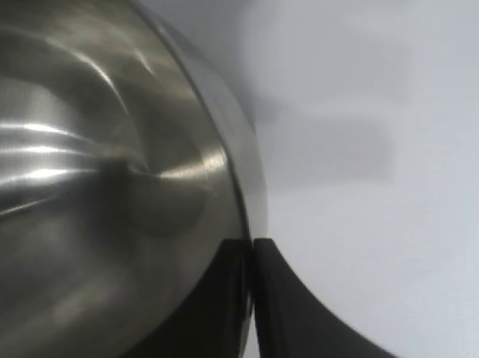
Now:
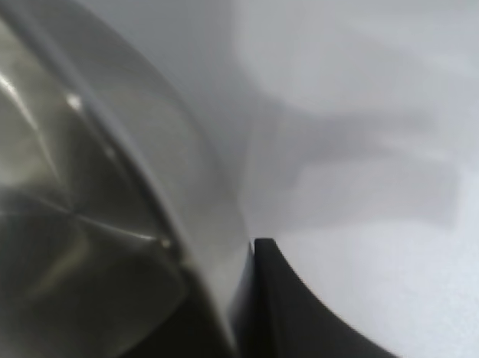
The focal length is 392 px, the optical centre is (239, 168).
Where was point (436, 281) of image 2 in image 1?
[282, 197]
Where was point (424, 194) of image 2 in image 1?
[263, 140]
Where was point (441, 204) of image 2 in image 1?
[274, 145]
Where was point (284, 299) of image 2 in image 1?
on the gripper
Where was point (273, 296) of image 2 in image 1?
on the gripper
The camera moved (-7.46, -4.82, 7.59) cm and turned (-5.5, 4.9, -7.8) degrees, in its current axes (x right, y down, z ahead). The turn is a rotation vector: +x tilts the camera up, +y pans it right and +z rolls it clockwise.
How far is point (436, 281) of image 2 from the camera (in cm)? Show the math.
In image 1: (282, 197)
Lens distortion: small
With the camera's turn undone = (282, 197) rotated by (5.5, -4.9, 7.8) degrees = (247, 163)
Shift in x = 247 - 436 = -189 px
Pixels from centre = 247 - 239 = 8 px
Depth = (focal length * move right - pixels from centre * move ahead) / shift = (392 * (-7.46) - 8 * 7.59) / (-189) = (-2924.32 - 60.72) / (-189) = -2985.04 / (-189) = 15.8 cm
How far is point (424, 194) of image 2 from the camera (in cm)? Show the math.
In image 1: (263, 140)
Lens distortion: small
With the camera's turn undone = (263, 140) rotated by (5.5, -4.9, 7.8) degrees = (236, 103)
Shift in x = 236 - 424 = -188 px
Pixels from centre = 236 - 239 = -3 px
Depth = (focal length * move right - pixels from centre * move ahead) / shift = (392 * (-7.46) - (-3) * 7.59) / (-188) = (-2924.32 - (-22.77)) / (-188) = -2901.55 / (-188) = 15.4 cm
